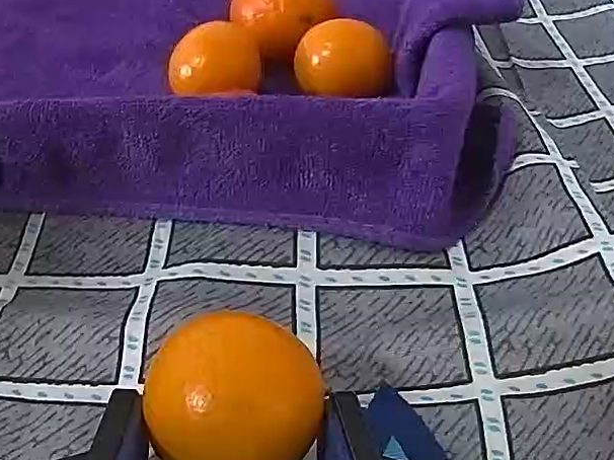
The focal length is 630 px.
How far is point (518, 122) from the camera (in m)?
0.19
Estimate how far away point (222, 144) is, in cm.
16.5
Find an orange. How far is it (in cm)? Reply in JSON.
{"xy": [235, 401], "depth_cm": 10.3}
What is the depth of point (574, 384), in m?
0.13
